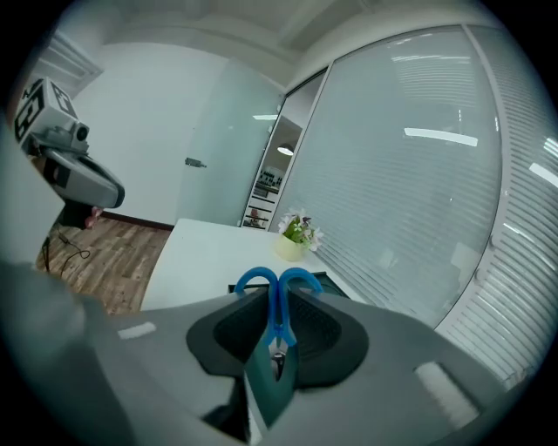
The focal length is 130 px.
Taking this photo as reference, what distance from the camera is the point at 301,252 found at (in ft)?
1.688

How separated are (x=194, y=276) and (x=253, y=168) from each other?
5.698 feet

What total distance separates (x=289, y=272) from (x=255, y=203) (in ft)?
7.854

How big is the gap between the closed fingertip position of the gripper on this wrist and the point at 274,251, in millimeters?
439

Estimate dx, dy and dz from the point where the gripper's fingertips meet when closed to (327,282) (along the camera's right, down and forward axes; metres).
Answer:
(0.131, 0.105, 0.209)

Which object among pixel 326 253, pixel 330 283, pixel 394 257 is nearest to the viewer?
pixel 330 283

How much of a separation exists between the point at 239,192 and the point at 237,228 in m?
1.300

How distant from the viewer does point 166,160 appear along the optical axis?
3.609 ft

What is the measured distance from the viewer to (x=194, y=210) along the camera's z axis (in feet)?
4.893

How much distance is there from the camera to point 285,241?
498 mm

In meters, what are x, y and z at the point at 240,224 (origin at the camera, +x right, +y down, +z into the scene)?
(-0.611, 0.030, 1.984)

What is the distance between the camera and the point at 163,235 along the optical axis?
144.8 centimetres

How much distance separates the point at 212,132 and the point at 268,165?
112.9 centimetres

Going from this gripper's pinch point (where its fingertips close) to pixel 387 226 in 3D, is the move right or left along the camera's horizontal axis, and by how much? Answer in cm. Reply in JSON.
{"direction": "right", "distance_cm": 39.6}

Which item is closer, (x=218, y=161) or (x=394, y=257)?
(x=394, y=257)

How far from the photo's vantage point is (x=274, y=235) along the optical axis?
70.8 centimetres

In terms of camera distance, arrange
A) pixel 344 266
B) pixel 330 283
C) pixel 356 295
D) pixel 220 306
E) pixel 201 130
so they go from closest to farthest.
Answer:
pixel 220 306 → pixel 330 283 → pixel 356 295 → pixel 344 266 → pixel 201 130

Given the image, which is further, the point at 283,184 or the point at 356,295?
the point at 283,184

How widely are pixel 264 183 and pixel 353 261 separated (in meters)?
2.099

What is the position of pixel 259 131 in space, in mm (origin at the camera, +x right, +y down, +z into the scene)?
(-275, -1222, 1564)

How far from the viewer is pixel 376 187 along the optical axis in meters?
0.451

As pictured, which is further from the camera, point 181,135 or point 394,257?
point 181,135

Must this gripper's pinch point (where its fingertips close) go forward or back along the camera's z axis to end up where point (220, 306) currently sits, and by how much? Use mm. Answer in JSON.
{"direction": "back", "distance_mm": 38}

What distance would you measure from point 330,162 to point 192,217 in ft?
5.404

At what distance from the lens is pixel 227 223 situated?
187.6 centimetres

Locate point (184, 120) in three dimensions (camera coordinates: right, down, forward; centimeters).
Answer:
(-103.4, -110.6, 102.6)

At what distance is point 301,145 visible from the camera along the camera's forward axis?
0.943 metres
